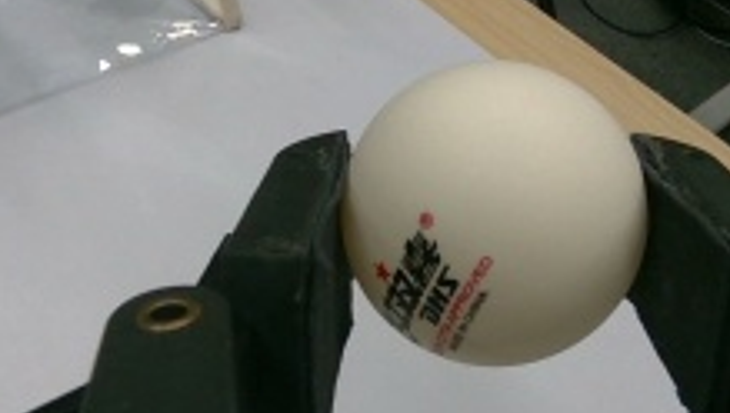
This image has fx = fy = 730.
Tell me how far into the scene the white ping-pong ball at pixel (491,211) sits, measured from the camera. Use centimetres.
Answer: Around 8 centimetres.
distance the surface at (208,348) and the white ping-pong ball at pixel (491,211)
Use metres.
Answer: It comes to 0.03 metres.
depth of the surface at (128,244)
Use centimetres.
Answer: Estimated at 32 centimetres.
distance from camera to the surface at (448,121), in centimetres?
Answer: Estimated at 8 centimetres.
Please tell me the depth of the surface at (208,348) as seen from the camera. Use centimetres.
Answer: 7 centimetres from the camera.
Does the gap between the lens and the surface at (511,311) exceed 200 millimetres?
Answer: no
